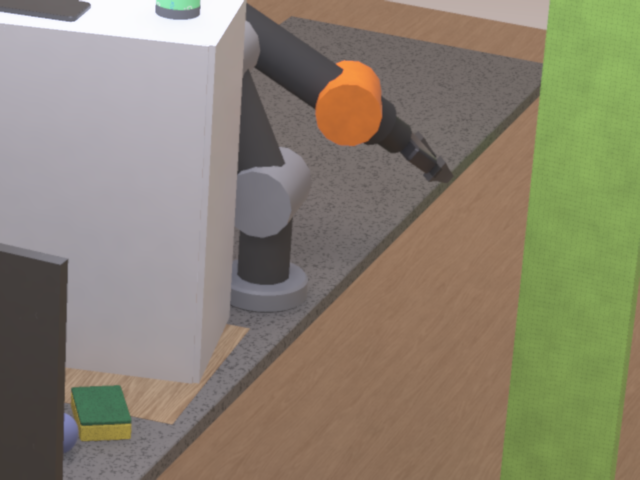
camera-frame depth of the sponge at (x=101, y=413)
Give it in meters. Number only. 3.39
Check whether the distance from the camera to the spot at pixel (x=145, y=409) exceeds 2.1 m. yes
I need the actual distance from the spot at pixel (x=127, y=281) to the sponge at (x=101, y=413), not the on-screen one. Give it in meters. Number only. 0.22
